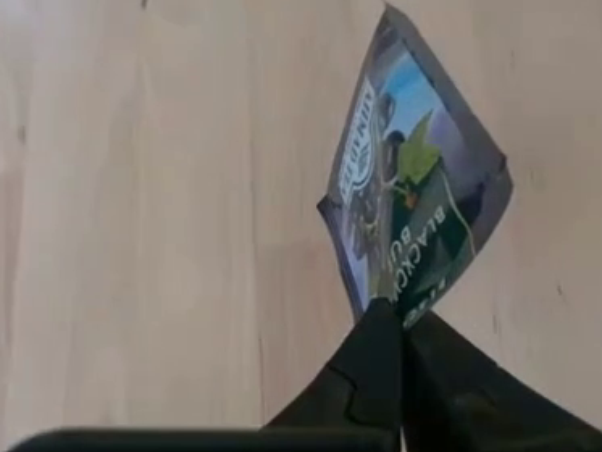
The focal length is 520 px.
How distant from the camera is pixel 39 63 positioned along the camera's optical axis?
23.4 centimetres

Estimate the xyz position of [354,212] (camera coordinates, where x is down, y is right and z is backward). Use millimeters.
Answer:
(-3, 13, -128)

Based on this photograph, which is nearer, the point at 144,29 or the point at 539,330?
the point at 539,330

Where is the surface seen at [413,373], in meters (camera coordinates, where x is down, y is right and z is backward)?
(0.022, 0.017, -0.078)

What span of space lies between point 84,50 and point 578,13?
20.4 cm

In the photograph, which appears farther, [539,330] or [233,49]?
[233,49]

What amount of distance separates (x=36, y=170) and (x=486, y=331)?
7.26 inches

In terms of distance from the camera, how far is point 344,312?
183 millimetres

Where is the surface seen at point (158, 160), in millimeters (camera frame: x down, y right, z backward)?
(-25, -55, -211)

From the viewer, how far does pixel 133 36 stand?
23.0 centimetres

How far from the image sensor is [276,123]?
0.208 meters

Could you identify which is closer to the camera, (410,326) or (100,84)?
(410,326)

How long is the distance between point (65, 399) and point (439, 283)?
156mm

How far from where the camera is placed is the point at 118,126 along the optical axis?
0.717 feet

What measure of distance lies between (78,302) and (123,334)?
0.022 metres

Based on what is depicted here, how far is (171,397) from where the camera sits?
7.24 inches

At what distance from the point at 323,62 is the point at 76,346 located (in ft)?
0.470

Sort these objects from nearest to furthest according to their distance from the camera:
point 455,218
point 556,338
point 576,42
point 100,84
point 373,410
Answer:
1. point 373,410
2. point 455,218
3. point 556,338
4. point 576,42
5. point 100,84

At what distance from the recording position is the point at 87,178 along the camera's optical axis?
21.4 centimetres

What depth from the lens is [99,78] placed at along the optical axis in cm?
22.7

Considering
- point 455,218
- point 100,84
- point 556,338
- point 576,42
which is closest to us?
point 455,218

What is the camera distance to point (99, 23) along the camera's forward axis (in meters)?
0.235
